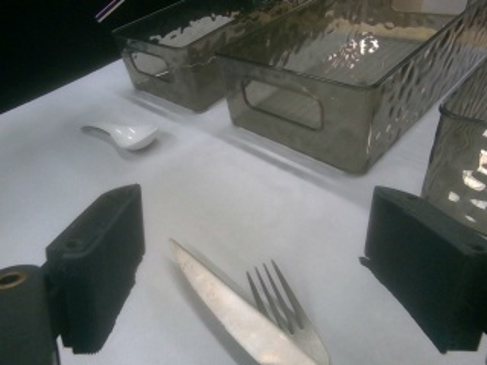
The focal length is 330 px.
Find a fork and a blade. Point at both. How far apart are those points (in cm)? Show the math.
Fork: at (288, 317), depth ~ 18.6 cm
Blade: at (254, 332), depth ~ 17.3 cm
Gap across the image ~ 2.0 cm
Depth gap = 18.6 - 17.3 = 1.3 cm
Total distance = sqrt(gap across the image**2 + depth gap**2) = sqrt(2.0**2 + 1.3**2) = 2.4 cm
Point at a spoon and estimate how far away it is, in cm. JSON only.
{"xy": [131, 137], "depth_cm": 34.6}
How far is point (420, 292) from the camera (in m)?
0.08
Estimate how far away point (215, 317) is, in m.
0.20
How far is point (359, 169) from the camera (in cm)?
25.1
